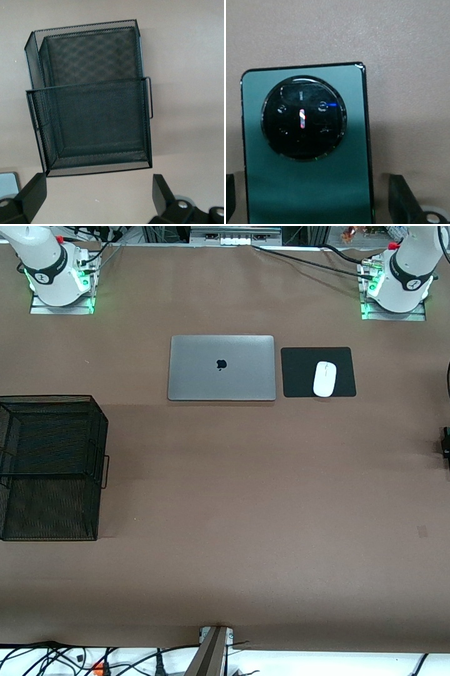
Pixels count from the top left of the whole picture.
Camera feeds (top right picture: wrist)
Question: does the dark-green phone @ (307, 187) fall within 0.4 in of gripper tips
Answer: no

